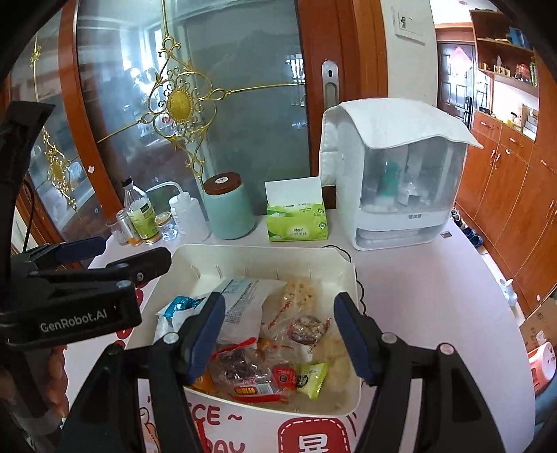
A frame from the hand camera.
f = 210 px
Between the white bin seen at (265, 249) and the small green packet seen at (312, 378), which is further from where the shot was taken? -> The white bin sits farther back.
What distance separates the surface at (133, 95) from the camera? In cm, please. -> Depth: 34.8 centimetres.
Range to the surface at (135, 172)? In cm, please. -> The surface at (135, 172) sits about 49.4 centimetres away.
